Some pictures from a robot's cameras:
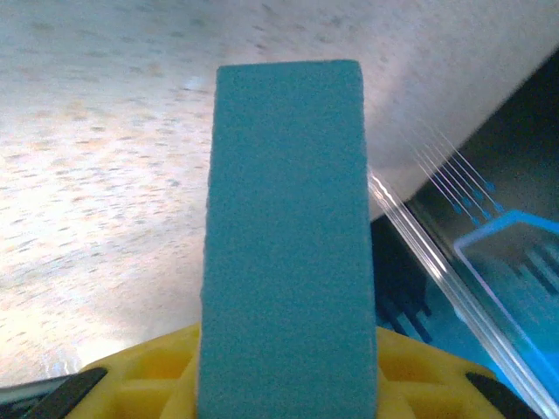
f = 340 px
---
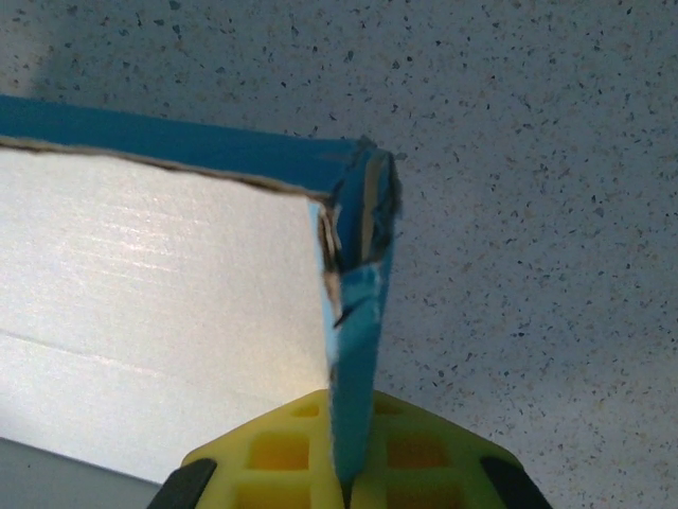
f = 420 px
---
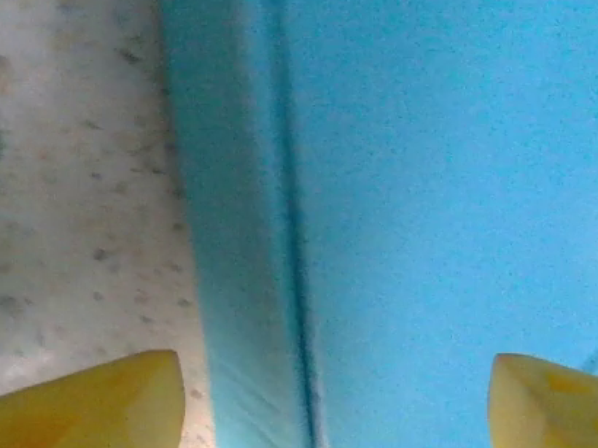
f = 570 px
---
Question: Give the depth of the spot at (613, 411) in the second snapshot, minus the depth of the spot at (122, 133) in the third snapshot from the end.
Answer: 7.2 centimeters

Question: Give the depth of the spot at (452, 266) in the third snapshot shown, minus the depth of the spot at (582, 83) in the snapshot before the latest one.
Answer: -5.9 centimeters

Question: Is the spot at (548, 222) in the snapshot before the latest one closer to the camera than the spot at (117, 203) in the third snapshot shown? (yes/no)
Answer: no

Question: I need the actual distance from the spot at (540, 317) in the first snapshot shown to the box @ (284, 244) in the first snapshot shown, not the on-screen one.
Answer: 78.1 centimeters

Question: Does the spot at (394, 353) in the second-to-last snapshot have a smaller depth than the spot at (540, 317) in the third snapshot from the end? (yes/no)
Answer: yes

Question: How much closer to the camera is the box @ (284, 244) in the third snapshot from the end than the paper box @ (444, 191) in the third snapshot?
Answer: 6.5 centimeters

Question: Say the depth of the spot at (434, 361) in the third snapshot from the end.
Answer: 6.6 centimeters

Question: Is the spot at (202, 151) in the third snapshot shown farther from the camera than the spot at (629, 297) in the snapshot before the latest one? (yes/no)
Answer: no

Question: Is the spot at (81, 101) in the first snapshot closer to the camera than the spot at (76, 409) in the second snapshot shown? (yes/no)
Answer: yes

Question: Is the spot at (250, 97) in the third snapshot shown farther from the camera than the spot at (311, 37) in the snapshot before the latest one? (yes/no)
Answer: no

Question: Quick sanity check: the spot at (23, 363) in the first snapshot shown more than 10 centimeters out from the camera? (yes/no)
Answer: yes

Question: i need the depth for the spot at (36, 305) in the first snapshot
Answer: 23.1 centimeters

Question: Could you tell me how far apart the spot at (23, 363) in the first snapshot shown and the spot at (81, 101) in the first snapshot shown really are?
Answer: 32.1 centimeters

